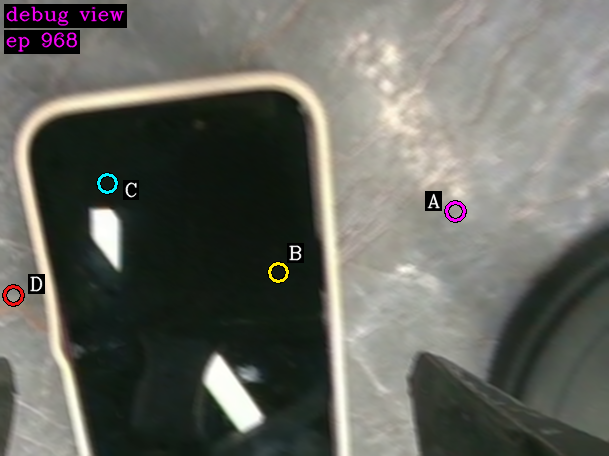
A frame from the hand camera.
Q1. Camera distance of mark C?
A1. approximately 164mm

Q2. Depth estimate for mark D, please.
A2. approximately 178mm

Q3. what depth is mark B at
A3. approximately 177mm

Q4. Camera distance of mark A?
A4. approximately 193mm

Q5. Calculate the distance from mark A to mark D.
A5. approximately 122mm

